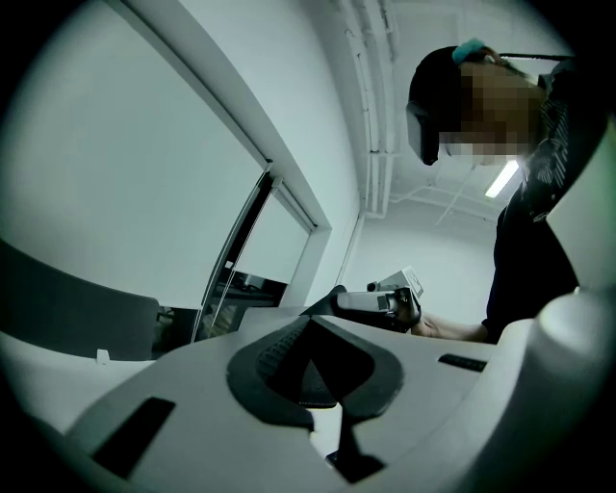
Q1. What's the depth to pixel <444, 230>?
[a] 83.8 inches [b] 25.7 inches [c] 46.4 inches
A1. [a] 83.8 inches

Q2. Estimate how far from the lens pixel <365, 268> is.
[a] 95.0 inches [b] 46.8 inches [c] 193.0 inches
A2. [a] 95.0 inches

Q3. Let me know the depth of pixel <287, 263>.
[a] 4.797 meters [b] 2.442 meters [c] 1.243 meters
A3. [c] 1.243 meters

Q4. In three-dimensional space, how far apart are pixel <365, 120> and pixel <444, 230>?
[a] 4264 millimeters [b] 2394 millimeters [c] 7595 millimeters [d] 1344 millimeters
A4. [b] 2394 millimeters

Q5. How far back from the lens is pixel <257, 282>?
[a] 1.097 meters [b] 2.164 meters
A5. [a] 1.097 meters

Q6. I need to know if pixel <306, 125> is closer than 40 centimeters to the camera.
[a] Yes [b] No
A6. [b] No

